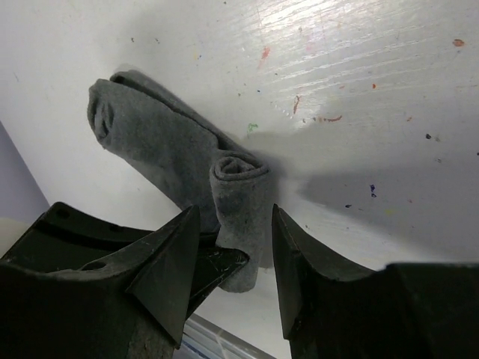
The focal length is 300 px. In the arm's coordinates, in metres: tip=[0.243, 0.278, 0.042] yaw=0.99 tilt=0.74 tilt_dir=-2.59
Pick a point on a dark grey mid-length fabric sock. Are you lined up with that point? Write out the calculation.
Dark grey mid-length fabric sock: at (140, 123)
Going straight down, the gripper lands at: (246, 205)
Gap right in the image ≈ -0.099 m
Gap up in the image ≈ 0.018 m
Image right, in the arm's axes = (cos(yaw), sin(yaw)) = (cos(0.99), sin(0.99)) = (0.549, 0.836)
Image up, in the arm's axes = (-sin(yaw), cos(yaw)) = (-0.836, 0.549)
Move = gap right * image right + gap up * image up = -0.099 * (0.549, 0.836) + 0.018 * (-0.836, 0.549) = (-0.069, -0.073) m
New position = tip + move = (0.243, 0.278) + (-0.069, -0.073) = (0.174, 0.205) m
Distance to move = sqrt((-0.069)^2 + (-0.073)^2) = 0.100 m
Lined up (within 0.02 m)? 0.100 >= 0.02, so no
